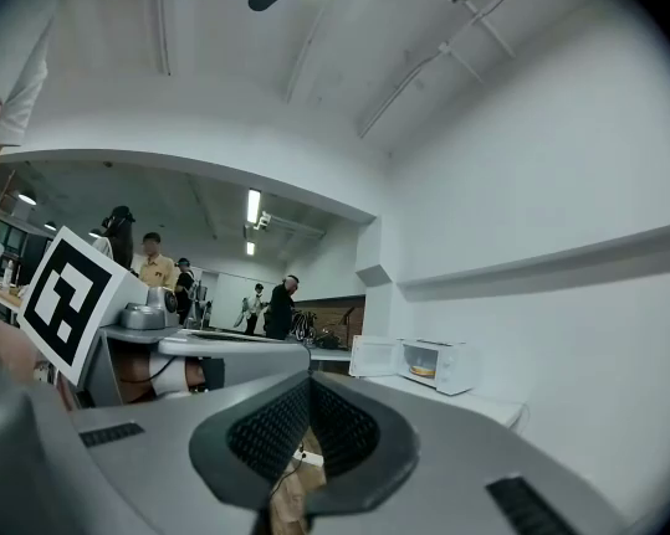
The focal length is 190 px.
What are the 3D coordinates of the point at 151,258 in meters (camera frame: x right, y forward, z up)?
(-2.042, 1.546, 0.143)

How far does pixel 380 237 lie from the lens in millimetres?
1752

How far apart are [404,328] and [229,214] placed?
16.242 feet

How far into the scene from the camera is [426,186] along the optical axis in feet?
5.18

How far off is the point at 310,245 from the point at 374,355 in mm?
4011

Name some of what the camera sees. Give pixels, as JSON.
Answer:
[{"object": "microwave", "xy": [436, 364]}]

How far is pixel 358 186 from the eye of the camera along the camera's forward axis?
6.139 ft

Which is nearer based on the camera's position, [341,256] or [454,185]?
[454,185]

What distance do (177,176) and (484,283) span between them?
5.17m

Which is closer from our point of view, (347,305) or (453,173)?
(453,173)

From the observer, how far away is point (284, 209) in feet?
12.93

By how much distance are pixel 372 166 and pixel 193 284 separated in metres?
3.10

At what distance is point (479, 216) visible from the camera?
108.8 cm

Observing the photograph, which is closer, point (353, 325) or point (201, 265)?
point (353, 325)

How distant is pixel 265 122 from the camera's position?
5.089 ft

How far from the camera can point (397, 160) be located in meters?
2.08

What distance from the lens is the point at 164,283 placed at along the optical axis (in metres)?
1.56

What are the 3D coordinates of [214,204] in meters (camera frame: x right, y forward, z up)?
(-2.975, 4.073, 1.651)
